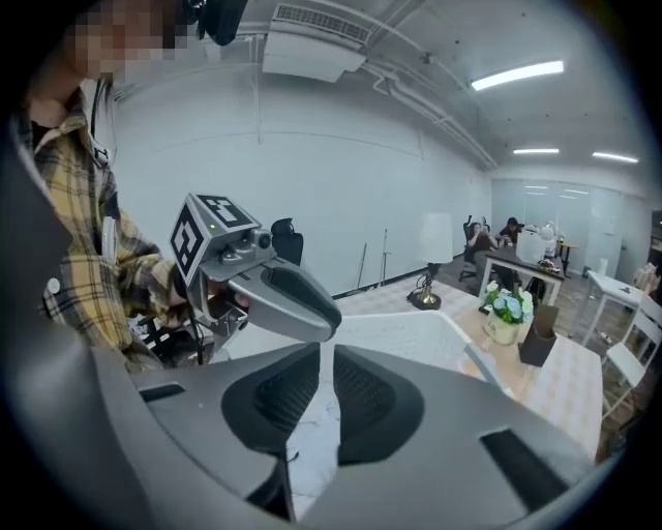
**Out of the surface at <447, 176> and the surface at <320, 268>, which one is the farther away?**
Probably the surface at <447, 176>.

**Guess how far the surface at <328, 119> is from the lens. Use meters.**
Approximately 1.43 metres.

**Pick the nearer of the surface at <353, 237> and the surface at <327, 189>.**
The nearer one is the surface at <327, 189>.

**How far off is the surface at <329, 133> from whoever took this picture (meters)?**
It's about 1.48 metres away.

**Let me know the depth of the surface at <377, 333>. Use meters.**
It's roughly 0.25 metres from the lens.

